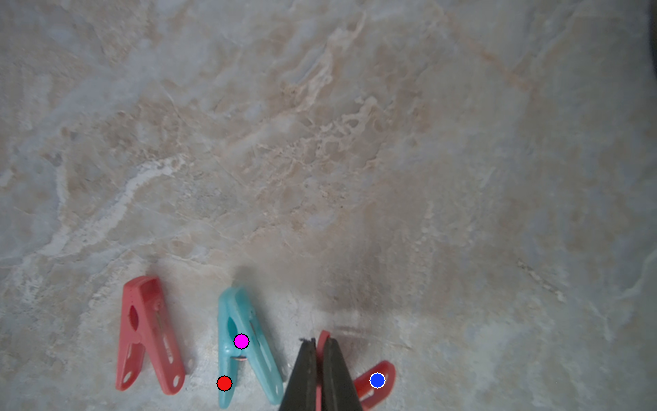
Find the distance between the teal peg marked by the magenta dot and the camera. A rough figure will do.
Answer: 11 cm.
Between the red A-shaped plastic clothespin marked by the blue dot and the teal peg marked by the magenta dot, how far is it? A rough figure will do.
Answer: 6 cm.
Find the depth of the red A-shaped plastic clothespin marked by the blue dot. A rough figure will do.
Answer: 10 cm.
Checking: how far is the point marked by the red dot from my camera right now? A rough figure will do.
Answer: 11 cm.
